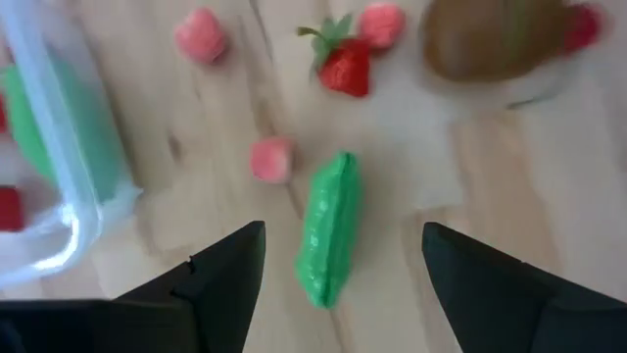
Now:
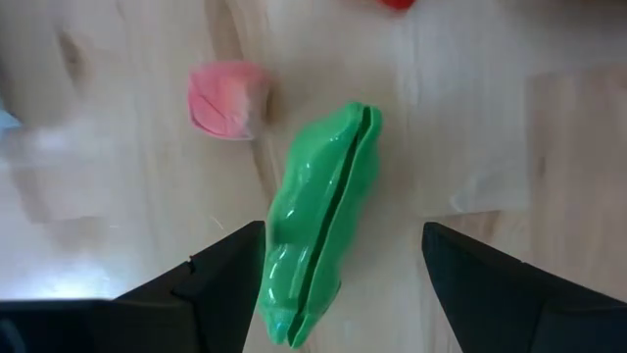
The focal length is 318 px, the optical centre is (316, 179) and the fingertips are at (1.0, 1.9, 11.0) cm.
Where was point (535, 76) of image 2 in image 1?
[449, 126]
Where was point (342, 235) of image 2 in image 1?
[349, 229]
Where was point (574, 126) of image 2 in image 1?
[480, 152]
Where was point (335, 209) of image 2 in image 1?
[343, 213]
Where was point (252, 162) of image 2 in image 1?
[287, 196]
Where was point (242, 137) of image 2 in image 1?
[283, 181]
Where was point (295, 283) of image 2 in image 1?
[324, 262]
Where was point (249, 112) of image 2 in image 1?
[286, 166]
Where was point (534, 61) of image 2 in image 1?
[446, 117]
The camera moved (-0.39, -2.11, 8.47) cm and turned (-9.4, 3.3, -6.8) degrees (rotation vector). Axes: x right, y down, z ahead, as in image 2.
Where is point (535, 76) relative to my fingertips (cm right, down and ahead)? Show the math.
In image 1: (449, 126)
Lens distortion: small
With the camera's turn undone = (449, 126) rotated by (9.4, -3.3, 6.8) degrees = (441, 88)
Parallax in x = 441 - 535 = -94 px
Pixels from centre = 441 - 316 = 125 px
Depth = (focal length * move right - pixels from centre * move ahead) / parallax = (318 * (-0.39) - 125 * 8.47) / (-94) = (-124.02 - 1058.75) / (-94) = -1182.77 / (-94) = 12.6 cm
Right of the camera = (x - centre x) * depth / focal length = (535 - 316) * 12.6 / 318 = 8.7 cm
Down from the camera = (y - centre y) * depth / focal length = (76 - 179) * 12.6 / 318 = -4.1 cm
Offset = (right, down, depth) - fingertips = (8.7, -4.1, 12.6) - (1.0, 1.9, 11.0) = (7.7, -6.0, 1.6) cm
Is that point where the fingertips would close? no
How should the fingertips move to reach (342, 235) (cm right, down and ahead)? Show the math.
In image 1: (349, 229)
Lens distortion: small
With the camera's turn undone = (349, 229) rotated by (9.4, -3.3, 6.8) degrees = (327, 179)
Parallax in y = 179 - 235 = -56 px
Pixels from centre = 179 - 179 = 0 px
Depth = (focal length * move down - pixels from centre * move ahead) / parallax = (318 * (-2.11) - 0 * 8.47) / (-56) = (-670.98 - 0) / (-56) = -670.98 / (-56) = 12.0 cm
Right of the camera = (x - centre x) * depth / focal length = (342 - 316) * 12.0 / 318 = 1.0 cm
Down from the camera = (y - centre y) * depth / focal length = (235 - 179) * 12.0 / 318 = 2.1 cm
Offset = (right, down, depth) - fingertips = (1.0, 2.1, 12.0) - (1.0, 1.9, 11.0) = (0.0, 0.2, 1.0) cm
Is that point where the fingertips would close? maybe
